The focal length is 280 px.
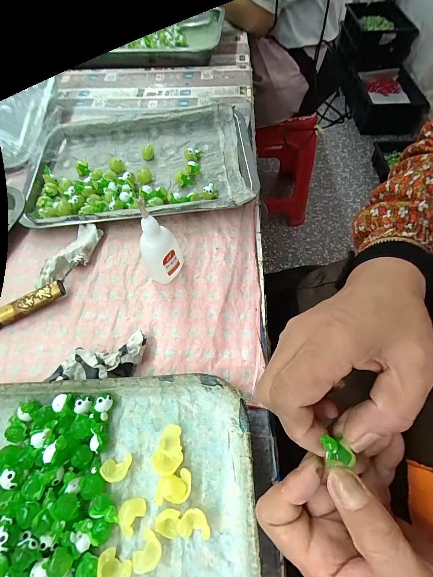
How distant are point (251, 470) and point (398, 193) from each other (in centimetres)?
27.1

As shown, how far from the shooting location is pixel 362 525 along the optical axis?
0.463ft

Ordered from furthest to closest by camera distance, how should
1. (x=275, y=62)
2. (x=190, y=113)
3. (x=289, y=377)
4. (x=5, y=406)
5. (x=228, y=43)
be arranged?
(x=275, y=62), (x=228, y=43), (x=190, y=113), (x=5, y=406), (x=289, y=377)

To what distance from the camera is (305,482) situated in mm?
170

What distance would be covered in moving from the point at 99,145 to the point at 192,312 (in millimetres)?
331

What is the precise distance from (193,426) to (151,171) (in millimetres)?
339

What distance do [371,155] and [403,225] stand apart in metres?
1.410

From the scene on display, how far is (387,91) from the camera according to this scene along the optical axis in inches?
55.21

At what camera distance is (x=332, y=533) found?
168mm

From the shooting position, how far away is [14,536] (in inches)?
7.42

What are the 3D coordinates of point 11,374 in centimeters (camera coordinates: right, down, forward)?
(-20.1, 8.5, 27.0)

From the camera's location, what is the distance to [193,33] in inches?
23.89

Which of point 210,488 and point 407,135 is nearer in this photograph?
point 210,488

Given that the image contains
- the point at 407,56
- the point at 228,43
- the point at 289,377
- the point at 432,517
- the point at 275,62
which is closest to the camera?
the point at 289,377

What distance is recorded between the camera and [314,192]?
4.235ft

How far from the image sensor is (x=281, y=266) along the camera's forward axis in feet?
3.785

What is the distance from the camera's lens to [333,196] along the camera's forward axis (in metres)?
1.274

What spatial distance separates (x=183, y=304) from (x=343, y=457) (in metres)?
0.193

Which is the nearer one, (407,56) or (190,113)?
(190,113)

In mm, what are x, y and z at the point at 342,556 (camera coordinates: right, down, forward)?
(72, 154, 158)

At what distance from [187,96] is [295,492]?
57.9cm

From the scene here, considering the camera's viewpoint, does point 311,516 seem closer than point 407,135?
Yes

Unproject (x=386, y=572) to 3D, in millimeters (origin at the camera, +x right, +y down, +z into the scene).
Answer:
(83, 138, 134)
